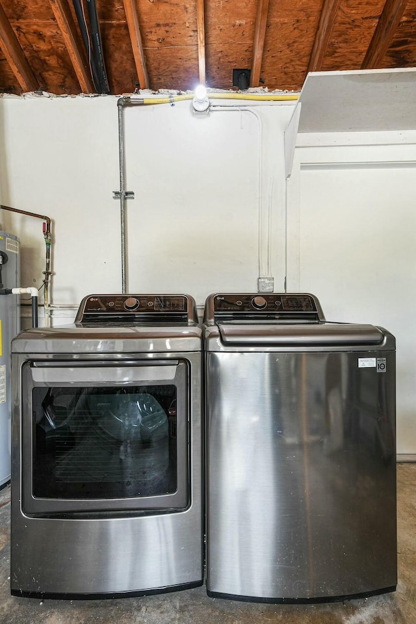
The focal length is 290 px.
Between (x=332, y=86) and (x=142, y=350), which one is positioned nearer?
(x=142, y=350)

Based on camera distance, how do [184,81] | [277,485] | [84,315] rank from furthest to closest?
[184,81] > [84,315] > [277,485]

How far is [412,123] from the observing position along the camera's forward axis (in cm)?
198

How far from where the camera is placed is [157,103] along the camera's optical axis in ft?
6.79

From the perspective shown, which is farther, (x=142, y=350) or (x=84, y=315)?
(x=84, y=315)

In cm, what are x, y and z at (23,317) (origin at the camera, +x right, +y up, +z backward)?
(-134, -4, -211)

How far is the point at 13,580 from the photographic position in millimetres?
1083

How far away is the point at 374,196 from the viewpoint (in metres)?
2.13

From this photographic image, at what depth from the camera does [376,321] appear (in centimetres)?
214

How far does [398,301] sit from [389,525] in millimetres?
1545

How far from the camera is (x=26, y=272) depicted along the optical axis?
2.12 metres

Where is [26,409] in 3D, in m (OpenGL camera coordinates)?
(-0.67, -0.36, -1.07)

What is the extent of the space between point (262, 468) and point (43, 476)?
2.68 feet

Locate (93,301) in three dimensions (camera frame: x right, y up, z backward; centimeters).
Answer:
(-65, 6, -164)

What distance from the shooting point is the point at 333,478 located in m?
1.07

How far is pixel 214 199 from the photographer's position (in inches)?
83.7

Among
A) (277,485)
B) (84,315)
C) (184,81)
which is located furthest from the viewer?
(184,81)

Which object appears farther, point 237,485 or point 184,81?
point 184,81

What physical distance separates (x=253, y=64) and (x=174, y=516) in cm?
260

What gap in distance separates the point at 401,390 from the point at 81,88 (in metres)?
3.17

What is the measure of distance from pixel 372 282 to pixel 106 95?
2.37m

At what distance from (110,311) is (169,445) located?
83 cm

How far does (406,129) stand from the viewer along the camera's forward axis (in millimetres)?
2047
